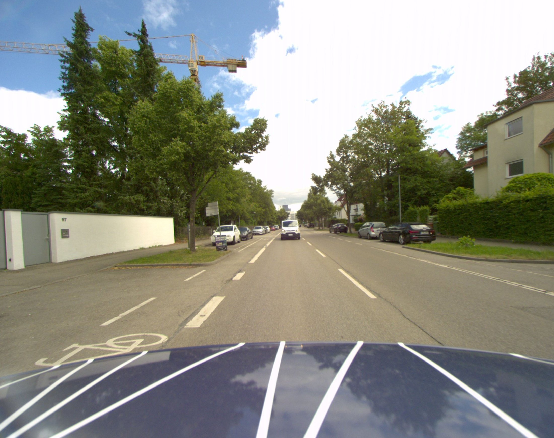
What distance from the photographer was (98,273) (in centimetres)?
861

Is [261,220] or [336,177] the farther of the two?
[261,220]

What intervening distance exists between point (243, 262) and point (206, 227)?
1704 cm

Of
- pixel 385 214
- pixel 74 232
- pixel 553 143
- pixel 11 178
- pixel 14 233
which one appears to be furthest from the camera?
pixel 385 214

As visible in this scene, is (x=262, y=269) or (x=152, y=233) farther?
(x=152, y=233)

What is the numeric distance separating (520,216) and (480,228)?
2419mm

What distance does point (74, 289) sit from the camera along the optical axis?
6726mm

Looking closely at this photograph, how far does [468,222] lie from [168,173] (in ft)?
59.0

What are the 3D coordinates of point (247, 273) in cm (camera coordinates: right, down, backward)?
(-100, 190, -798)

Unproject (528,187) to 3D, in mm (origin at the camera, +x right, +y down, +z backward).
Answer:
(13471, -1678, -11940)

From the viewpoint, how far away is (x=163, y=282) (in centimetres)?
729

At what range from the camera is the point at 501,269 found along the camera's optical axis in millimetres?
7134

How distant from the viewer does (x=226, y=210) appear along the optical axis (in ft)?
100

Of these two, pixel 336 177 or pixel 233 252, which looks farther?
pixel 336 177

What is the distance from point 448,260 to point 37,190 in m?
29.3

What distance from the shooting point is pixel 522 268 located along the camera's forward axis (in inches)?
283

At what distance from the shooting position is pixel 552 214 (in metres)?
9.94

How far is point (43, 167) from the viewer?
2167 centimetres

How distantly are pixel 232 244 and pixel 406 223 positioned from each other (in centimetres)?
1668

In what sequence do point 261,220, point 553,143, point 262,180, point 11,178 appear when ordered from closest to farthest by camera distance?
point 553,143 < point 11,178 < point 262,180 < point 261,220

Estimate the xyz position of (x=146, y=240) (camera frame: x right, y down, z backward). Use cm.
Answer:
(-924, 154, -1656)

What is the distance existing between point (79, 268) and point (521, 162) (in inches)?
1010

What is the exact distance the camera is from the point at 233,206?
35051 mm
